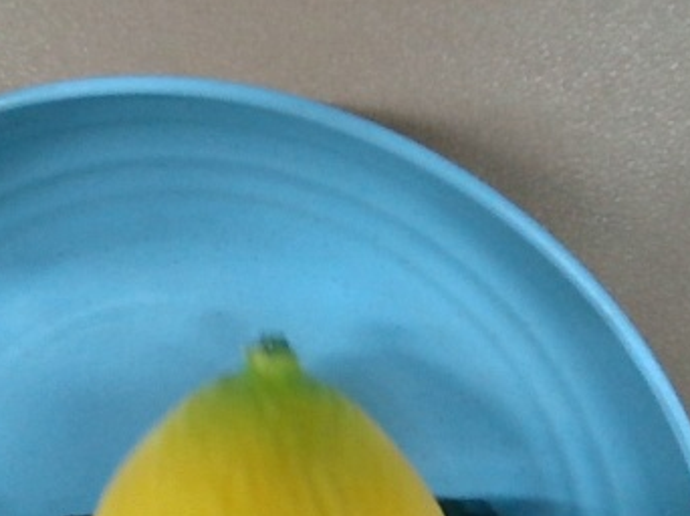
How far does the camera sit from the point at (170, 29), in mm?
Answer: 151 mm
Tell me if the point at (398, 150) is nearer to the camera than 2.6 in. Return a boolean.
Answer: false
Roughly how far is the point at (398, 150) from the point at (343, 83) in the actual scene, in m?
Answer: 0.029 m
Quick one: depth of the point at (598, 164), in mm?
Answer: 147 mm
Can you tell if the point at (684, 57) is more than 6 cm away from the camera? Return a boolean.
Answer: true
